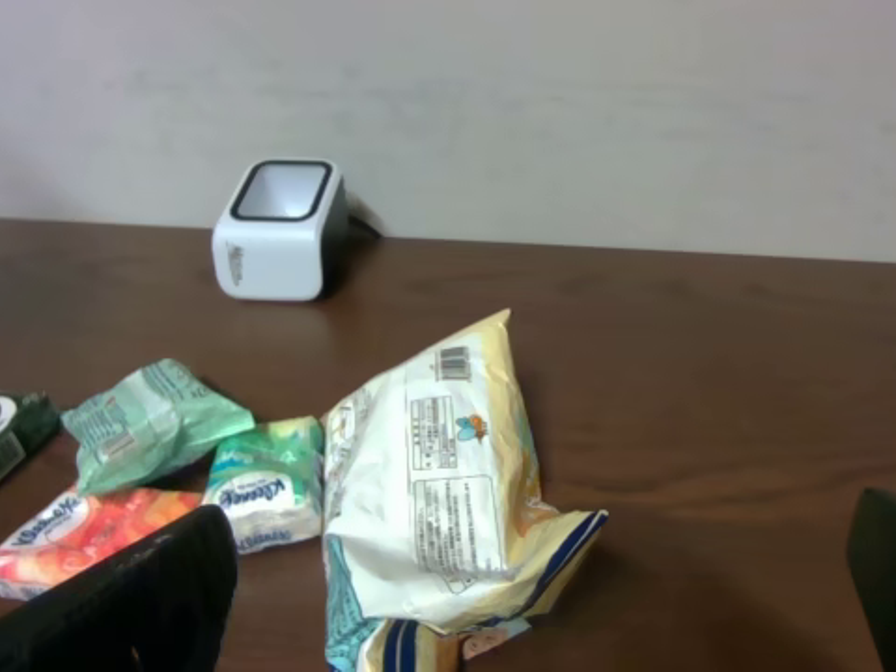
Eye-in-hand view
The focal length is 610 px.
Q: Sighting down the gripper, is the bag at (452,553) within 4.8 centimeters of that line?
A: no
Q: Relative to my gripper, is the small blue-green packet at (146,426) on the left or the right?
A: left
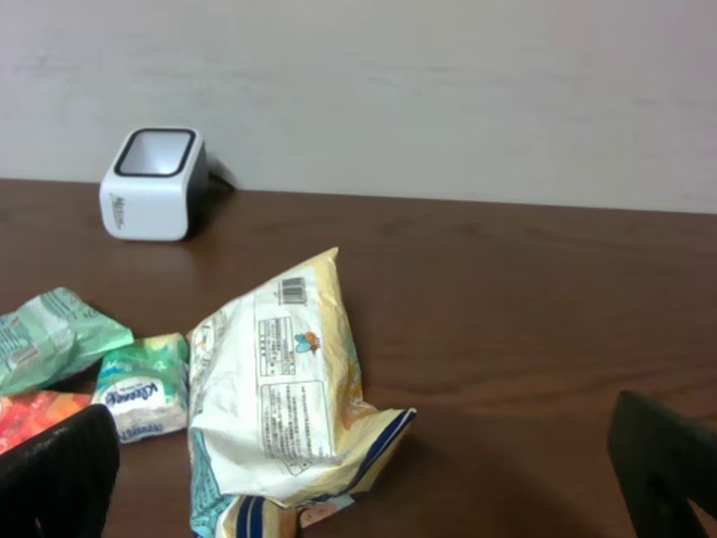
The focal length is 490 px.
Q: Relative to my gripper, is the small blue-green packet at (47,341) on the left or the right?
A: left
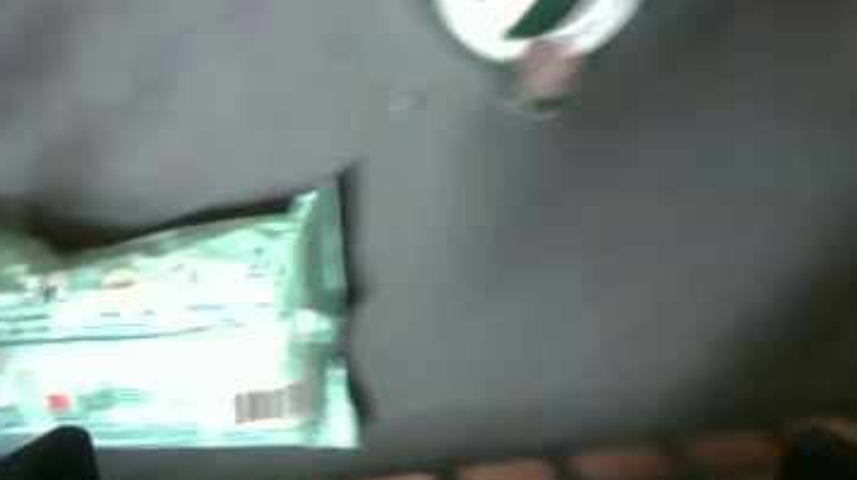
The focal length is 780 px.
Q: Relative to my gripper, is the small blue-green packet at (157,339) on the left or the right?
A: left
